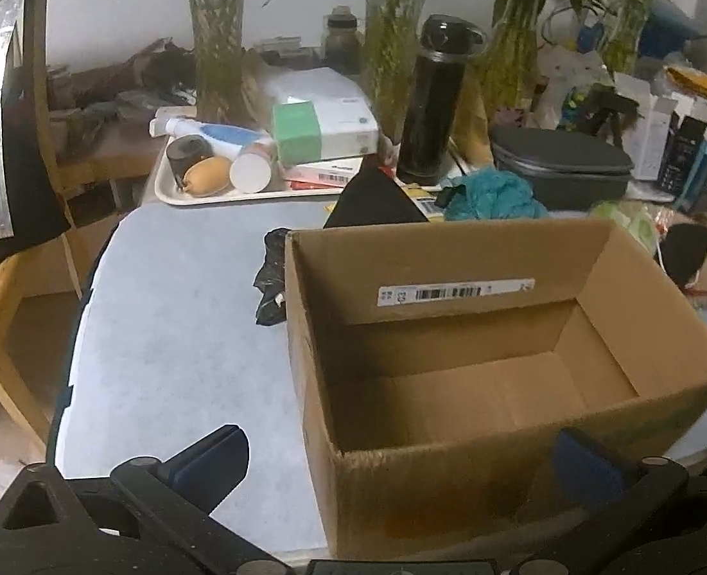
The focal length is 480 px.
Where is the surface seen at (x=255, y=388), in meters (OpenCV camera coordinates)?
(-0.087, 0.087, 0.406)

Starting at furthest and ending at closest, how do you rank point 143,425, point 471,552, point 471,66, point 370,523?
point 471,66, point 143,425, point 471,552, point 370,523

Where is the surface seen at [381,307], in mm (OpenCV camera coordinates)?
(20, 14, 345)

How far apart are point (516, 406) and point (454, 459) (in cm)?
22.7

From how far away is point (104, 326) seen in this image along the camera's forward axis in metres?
0.448

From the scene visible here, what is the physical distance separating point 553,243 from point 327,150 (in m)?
0.358

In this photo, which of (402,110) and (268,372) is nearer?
(268,372)

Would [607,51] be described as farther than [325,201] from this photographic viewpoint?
Yes

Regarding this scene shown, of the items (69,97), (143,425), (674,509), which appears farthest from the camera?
(69,97)

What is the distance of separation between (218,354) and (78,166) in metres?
0.700

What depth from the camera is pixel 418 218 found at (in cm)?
37.3

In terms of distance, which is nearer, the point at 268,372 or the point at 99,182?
the point at 268,372

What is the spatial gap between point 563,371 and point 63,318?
1.133 metres

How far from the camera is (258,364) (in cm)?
42.5

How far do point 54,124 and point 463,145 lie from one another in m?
0.831

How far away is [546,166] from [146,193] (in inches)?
21.61

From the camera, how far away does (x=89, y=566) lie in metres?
0.053

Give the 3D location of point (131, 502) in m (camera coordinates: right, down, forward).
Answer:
(-0.043, 0.039, 0.076)

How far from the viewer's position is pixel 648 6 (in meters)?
0.645

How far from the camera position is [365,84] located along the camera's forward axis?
703 mm

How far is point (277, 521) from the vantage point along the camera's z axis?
32.1 cm

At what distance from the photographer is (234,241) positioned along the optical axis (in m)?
0.548

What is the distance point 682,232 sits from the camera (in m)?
0.544
